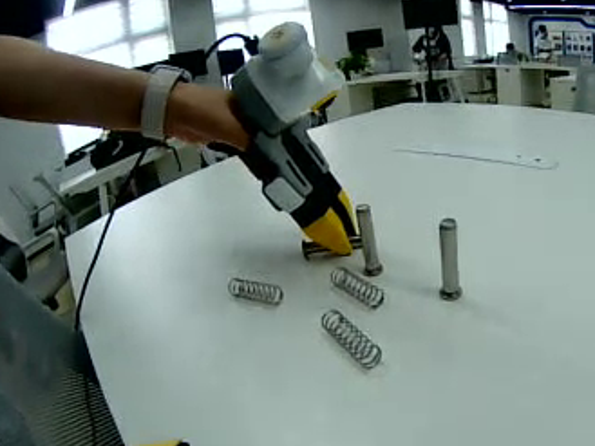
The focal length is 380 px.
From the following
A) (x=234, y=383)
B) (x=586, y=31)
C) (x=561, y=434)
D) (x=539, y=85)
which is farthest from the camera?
(x=586, y=31)

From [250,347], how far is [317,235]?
118 millimetres

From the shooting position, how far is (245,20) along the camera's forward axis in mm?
4841

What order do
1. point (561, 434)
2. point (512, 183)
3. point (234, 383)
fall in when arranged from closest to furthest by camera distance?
point (561, 434), point (234, 383), point (512, 183)

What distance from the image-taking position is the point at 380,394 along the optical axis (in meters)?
0.195

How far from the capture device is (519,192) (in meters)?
0.402

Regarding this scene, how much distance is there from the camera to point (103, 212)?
2.027 metres

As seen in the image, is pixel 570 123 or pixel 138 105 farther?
pixel 570 123

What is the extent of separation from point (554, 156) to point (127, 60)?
4.923 meters

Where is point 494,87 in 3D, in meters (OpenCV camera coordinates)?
(2.756, -2.111, 4.861)

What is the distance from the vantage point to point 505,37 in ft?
19.188

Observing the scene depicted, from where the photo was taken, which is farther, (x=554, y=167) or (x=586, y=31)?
(x=586, y=31)

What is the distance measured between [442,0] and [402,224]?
11.366 ft

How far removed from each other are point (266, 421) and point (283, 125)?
8.50 inches

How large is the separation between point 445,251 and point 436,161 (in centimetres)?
36.8

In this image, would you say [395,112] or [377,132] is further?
[395,112]

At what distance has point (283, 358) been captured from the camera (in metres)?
0.246

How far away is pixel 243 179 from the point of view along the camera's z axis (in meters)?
0.721

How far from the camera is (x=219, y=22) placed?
466.8 centimetres

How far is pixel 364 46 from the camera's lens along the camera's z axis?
549.5 centimetres

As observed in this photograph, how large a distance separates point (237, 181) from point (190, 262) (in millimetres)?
312

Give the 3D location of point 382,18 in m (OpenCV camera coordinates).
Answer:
(1.241, -3.641, 5.958)

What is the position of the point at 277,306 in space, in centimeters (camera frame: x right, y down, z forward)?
(-1.7, 6.7, 30.7)
